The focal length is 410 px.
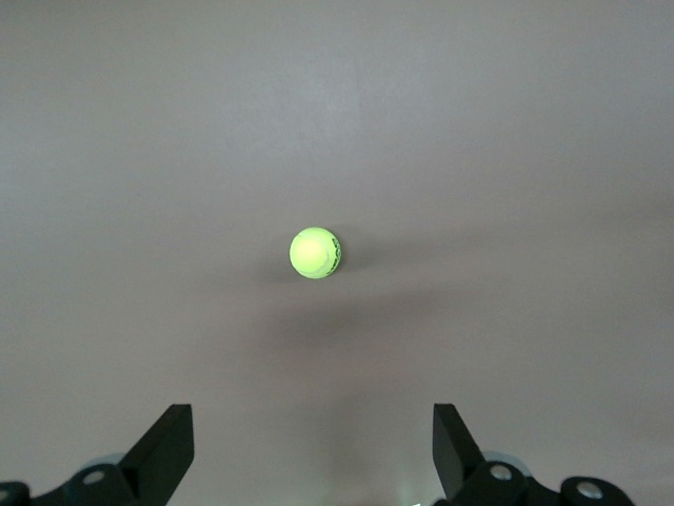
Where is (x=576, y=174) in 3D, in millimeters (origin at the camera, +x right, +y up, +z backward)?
(284, 100, -486)

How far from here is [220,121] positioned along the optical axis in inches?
19.18

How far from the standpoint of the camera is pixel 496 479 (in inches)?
4.03

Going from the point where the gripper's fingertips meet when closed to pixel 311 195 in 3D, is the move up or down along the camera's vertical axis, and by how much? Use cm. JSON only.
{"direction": "up", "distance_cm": 13.9}

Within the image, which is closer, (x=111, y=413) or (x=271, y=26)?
(x=271, y=26)

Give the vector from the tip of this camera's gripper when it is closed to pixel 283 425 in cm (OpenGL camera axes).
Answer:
(-7.1, -17.8, -41.8)

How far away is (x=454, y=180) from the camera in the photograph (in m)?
0.497

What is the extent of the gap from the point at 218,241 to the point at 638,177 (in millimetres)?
520

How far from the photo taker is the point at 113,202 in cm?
51.1

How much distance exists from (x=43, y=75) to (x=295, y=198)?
12.91 inches

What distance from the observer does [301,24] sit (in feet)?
1.527

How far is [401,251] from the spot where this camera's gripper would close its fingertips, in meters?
0.374

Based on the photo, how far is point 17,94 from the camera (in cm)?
48.3

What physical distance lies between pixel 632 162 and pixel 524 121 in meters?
0.138

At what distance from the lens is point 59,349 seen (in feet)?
1.838

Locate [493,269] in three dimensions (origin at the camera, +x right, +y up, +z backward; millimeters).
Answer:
(196, -15, -520)

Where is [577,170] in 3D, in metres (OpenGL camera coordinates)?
(0.284, 0.105, -0.485)

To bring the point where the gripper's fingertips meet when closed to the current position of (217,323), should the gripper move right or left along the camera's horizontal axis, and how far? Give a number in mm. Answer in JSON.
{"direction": "left", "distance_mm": 155}

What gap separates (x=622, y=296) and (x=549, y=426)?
204mm

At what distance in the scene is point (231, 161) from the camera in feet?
1.637

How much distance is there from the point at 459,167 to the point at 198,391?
1.513ft

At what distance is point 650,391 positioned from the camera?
55.2cm

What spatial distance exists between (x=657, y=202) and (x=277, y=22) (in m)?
0.499
